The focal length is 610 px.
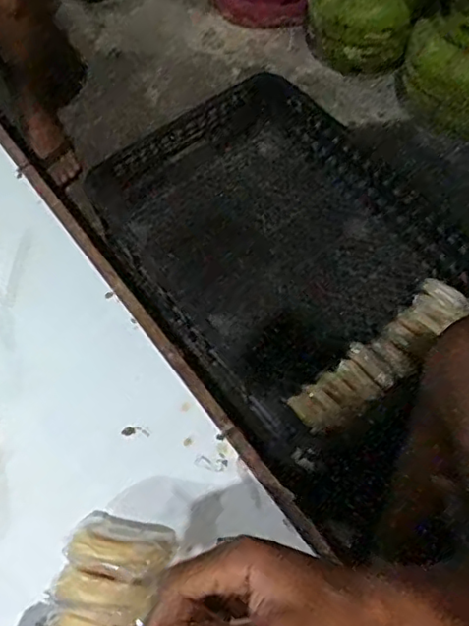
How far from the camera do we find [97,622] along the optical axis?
51.3 centimetres

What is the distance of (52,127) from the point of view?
121.7cm

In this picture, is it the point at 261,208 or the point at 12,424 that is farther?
the point at 261,208

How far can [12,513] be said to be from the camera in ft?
2.098

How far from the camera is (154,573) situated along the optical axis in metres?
0.536

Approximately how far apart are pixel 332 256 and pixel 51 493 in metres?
0.662

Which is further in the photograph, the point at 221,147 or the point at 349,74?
the point at 349,74

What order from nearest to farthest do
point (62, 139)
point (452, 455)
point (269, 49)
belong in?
point (452, 455) → point (62, 139) → point (269, 49)

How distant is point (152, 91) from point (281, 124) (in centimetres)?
32.8

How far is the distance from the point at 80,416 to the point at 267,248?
0.557m

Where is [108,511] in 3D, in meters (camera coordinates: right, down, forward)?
(-0.133, 0.210, 0.637)

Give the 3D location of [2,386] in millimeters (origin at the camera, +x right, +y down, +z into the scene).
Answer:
(-266, 85, 701)

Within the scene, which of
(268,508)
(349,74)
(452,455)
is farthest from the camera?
(349,74)

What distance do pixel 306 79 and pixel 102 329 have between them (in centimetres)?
99.2

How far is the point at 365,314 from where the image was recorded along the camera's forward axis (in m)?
1.004

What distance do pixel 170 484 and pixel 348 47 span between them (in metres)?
0.986

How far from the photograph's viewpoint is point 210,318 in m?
1.039

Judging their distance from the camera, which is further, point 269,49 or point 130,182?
point 269,49

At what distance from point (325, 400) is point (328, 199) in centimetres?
38.9

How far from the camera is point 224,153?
3.689 feet

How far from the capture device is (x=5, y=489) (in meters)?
0.649

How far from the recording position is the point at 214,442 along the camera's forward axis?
66.2cm

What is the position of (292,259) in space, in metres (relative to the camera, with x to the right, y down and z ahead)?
(0.106, -0.096, 1.126)
